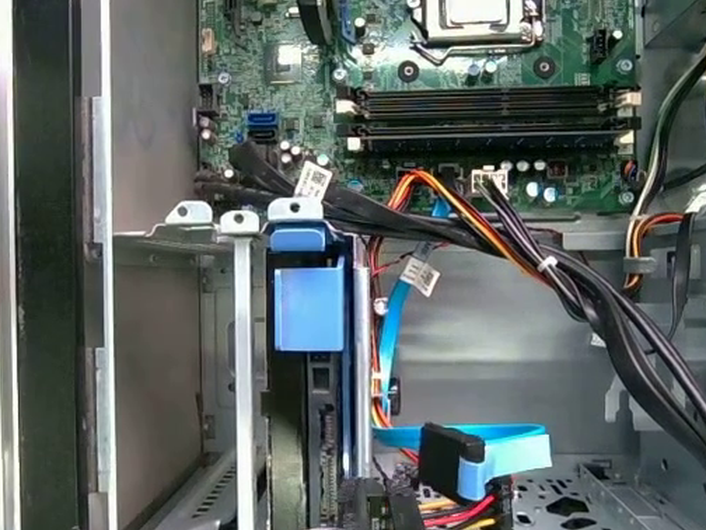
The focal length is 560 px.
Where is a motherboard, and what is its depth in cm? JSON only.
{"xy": [465, 60], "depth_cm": 30.8}
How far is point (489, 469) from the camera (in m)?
0.12
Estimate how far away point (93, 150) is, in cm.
16.7
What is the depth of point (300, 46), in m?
0.31
